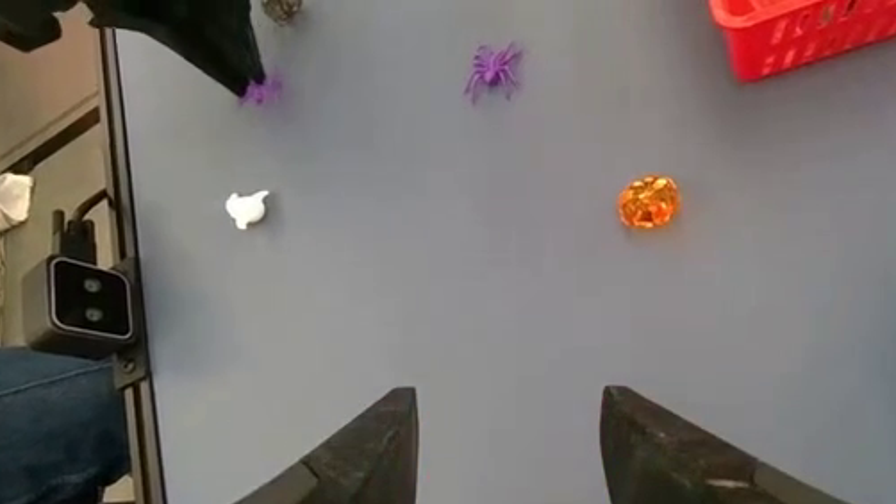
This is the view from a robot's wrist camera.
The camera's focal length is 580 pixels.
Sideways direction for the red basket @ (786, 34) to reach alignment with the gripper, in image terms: left.
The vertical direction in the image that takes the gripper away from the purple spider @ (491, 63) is down.
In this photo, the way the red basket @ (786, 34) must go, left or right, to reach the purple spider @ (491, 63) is left.
